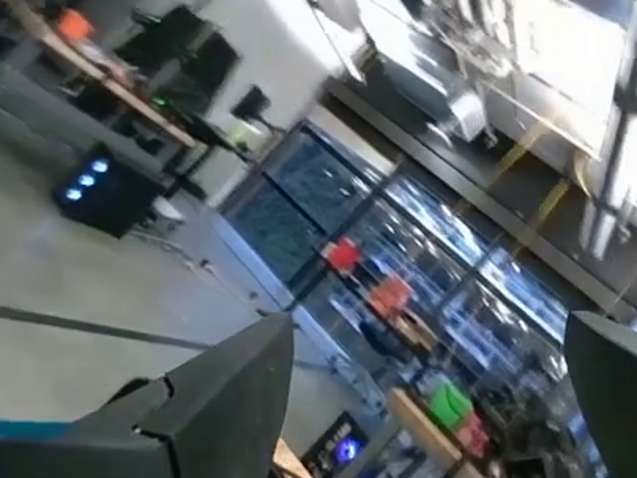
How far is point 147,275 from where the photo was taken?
12.081ft

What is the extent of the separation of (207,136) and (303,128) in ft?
6.21

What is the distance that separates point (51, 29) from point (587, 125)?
3.60 metres

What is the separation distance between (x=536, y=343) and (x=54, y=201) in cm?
383.4

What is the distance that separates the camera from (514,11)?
125.71 inches

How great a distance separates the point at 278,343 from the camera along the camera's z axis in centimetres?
9.5

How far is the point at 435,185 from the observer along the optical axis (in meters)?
5.11

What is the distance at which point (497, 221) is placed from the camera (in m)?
4.71

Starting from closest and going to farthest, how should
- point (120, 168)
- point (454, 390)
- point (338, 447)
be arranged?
point (454, 390), point (338, 447), point (120, 168)

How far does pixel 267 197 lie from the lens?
583.2cm

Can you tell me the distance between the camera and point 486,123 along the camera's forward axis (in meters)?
4.96

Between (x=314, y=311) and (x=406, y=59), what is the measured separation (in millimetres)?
2610

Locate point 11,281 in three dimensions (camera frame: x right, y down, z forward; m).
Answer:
(-1.352, 0.191, 2.471)

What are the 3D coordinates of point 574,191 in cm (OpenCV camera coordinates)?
(240.5, -44.9, 452.1)

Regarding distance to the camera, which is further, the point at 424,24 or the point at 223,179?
the point at 223,179

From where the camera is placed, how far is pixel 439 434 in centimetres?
184.4

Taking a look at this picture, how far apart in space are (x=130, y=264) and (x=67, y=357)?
1392mm

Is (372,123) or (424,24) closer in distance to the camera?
(424,24)

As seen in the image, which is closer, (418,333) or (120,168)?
(120,168)

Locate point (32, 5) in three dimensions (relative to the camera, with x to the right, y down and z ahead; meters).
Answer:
(-1.596, -1.317, 3.130)

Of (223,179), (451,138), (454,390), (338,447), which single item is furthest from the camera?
(223,179)

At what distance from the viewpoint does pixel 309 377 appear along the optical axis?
167.53 inches

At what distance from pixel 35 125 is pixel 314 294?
2723mm
